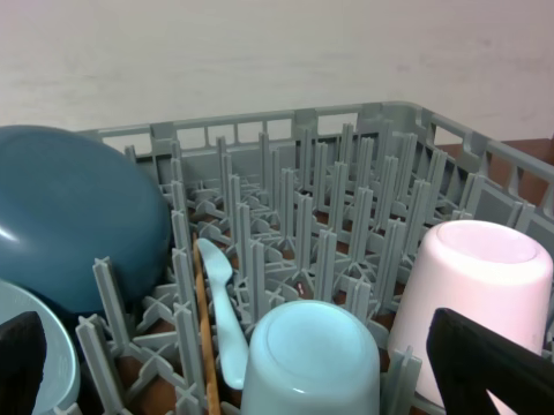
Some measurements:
end effector tip to the pink cup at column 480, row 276 distance: 14.0 centimeters
end effector tip to the chopstick distance: 24.1 centimeters
